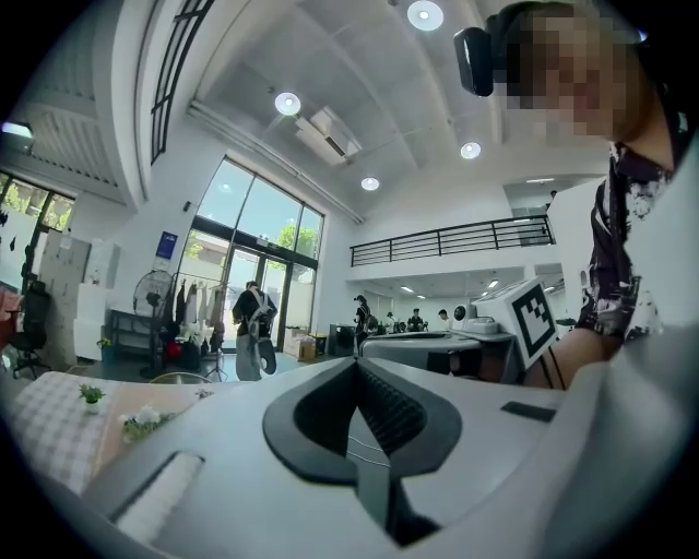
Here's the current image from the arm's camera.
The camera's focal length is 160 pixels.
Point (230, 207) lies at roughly 9.9 feet from the camera.
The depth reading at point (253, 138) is 8.8 feet.
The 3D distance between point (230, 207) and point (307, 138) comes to 8.0 feet.
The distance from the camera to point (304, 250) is 15.3 feet.
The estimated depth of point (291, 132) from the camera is 10.4 feet.
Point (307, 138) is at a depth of 10.5 feet.
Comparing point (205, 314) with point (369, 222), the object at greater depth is point (369, 222).
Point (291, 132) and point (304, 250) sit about 10.4 feet from each other.
